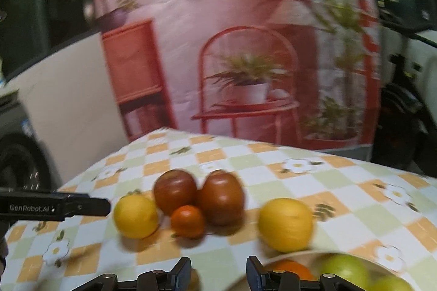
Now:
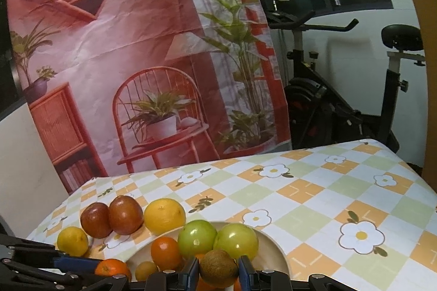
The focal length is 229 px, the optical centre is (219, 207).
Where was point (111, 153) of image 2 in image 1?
[187, 105]
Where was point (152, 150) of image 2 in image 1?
[233, 113]
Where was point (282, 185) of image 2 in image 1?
[410, 219]
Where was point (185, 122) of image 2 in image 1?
[275, 93]
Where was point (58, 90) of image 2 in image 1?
[140, 24]
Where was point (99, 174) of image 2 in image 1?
[169, 124]
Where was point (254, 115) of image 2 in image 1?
[345, 108]
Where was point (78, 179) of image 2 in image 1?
[144, 125]
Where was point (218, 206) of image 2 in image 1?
[344, 223]
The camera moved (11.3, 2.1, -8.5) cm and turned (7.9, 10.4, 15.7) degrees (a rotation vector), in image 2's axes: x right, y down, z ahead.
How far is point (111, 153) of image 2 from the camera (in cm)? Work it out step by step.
Same point in image 1: (187, 105)
Lens distortion: too large to triangulate
Depth by eye: about 91.4 cm
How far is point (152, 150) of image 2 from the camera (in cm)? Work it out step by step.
Same point in image 1: (233, 113)
Lens distortion: too large to triangulate
Depth by eye: about 100.0 cm
